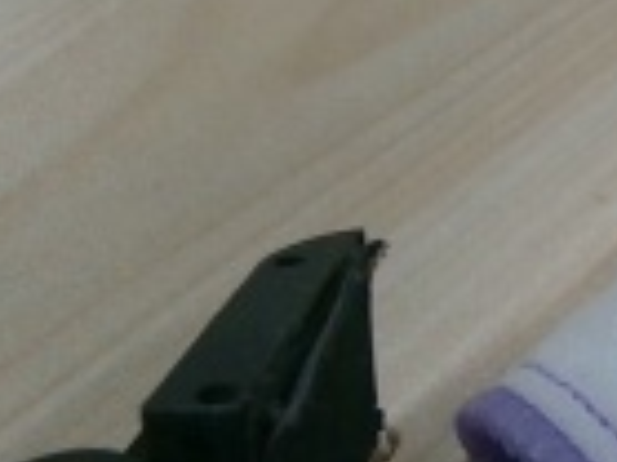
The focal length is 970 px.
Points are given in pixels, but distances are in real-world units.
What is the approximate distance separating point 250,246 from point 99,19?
49mm

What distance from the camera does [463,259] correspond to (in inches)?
5.22

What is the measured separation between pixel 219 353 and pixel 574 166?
7.7 centimetres

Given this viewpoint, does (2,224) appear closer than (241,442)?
No

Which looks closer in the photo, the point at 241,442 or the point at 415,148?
the point at 241,442

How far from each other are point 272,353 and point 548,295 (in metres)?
0.062

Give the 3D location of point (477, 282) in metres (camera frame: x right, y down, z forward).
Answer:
(0.023, 0.007, 0.130)

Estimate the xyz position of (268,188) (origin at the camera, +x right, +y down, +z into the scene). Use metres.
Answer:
(-0.005, -0.006, 0.144)

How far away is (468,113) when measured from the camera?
144mm

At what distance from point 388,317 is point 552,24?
0.184ft

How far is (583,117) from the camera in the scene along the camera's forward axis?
0.460 feet

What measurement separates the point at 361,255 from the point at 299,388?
21 mm

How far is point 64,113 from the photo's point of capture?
156 millimetres

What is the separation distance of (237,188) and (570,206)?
48 millimetres

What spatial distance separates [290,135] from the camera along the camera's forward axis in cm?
14.8

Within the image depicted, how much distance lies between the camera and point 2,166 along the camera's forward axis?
0.503 ft

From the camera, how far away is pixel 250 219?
14.2cm

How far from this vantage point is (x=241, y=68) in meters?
0.155

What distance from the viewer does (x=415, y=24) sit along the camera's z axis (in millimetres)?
154

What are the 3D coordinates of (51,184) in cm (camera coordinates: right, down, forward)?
(-3.5, -0.7, 15.0)
